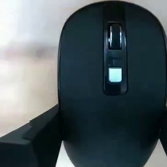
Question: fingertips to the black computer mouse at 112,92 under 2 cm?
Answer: No

